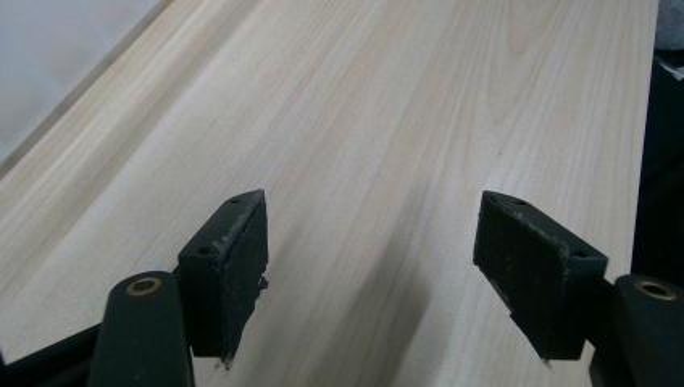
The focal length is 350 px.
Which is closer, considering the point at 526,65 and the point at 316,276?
the point at 316,276

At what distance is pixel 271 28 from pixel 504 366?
0.16m

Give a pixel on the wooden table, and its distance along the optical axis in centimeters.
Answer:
(386, 121), 14.6 centimeters

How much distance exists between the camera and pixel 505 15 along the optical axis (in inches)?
7.03

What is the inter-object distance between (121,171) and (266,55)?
0.07m

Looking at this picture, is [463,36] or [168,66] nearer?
[168,66]

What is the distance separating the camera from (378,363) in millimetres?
113

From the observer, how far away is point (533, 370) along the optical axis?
11.9 centimetres

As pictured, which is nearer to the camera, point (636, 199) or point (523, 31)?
point (636, 199)

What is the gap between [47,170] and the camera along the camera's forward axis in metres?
0.12

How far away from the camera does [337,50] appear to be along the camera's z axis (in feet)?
0.51

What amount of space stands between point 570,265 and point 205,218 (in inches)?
4.21

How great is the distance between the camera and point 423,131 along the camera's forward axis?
147mm

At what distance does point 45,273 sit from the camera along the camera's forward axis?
10.9 cm

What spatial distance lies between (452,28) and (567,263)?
14.2cm

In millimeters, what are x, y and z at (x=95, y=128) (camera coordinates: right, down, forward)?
(-91, -24, 128)

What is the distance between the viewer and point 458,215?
13.6 centimetres

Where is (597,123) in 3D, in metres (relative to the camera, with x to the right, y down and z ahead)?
(0.119, -0.033, 0.162)
